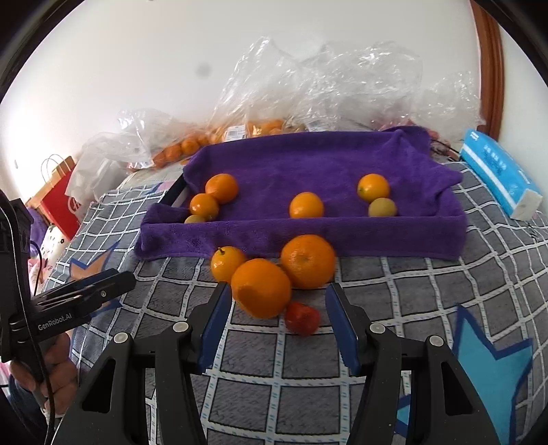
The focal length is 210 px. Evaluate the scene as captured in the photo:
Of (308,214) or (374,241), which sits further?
(308,214)

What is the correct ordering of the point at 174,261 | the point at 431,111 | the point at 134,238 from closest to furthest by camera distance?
1. the point at 174,261
2. the point at 134,238
3. the point at 431,111

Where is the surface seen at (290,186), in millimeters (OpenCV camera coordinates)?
(16, -58, 254)

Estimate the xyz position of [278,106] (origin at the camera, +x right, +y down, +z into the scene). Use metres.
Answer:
(0.000, -0.250, 0.361)

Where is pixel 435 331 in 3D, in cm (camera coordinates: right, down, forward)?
(11.5, 7.2, 10.9)

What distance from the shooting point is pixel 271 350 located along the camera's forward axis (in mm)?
128

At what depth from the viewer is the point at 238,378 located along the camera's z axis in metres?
0.114

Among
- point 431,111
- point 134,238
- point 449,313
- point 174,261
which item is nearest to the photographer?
point 449,313

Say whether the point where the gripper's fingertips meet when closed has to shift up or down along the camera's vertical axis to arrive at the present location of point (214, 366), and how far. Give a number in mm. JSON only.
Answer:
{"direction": "down", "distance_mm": 56}

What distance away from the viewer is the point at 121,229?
0.874 ft

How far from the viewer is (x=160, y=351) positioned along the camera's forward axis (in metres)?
0.058

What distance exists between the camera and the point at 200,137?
0.426 metres

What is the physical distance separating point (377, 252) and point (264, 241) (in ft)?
0.313

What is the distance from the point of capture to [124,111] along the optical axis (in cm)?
27.9

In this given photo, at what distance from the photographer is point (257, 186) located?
0.265 m

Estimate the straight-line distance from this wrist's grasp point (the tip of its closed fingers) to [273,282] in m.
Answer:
0.007

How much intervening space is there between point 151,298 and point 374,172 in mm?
300

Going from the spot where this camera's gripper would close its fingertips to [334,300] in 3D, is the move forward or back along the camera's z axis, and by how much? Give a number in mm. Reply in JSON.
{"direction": "back", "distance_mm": 32}

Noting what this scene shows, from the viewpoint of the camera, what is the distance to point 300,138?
12.00 inches

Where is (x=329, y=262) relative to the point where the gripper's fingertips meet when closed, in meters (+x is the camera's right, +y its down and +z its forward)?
(0.036, -0.016, 0.016)

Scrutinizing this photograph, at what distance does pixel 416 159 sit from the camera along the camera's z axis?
219 mm

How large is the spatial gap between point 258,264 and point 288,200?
11.4cm

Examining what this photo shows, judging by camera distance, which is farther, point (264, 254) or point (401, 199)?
point (401, 199)

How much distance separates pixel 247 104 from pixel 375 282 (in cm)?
38.7

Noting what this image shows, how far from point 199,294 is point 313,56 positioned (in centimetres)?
46.8

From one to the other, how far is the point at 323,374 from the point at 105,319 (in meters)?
0.211

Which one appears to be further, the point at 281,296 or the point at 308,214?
the point at 308,214
